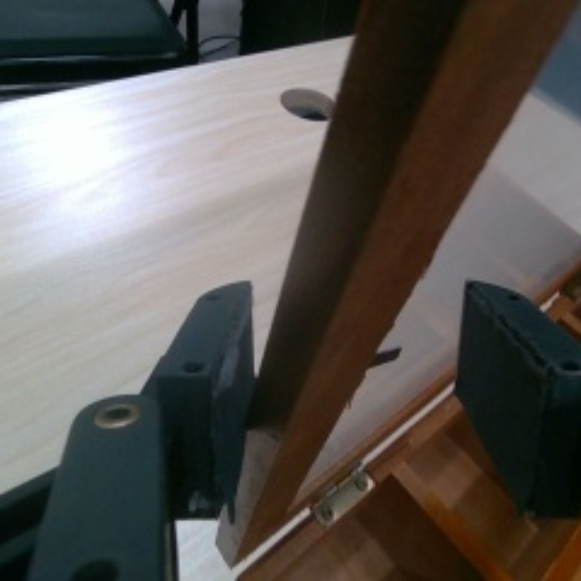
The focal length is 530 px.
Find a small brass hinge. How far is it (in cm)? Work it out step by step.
Location: (354, 485)
Edges: (318, 519), (366, 475)
Span in the image = sqrt((366 - 318)^2 + (519 - 475)^2) = 65 px
True span ≈ 2.2 cm
Depth = focal length * true span / span in the image = 530 * 2.2 / 65 = 17.9 cm
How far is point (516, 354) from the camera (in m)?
0.077
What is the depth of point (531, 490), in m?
0.072
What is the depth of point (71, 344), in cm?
24.7
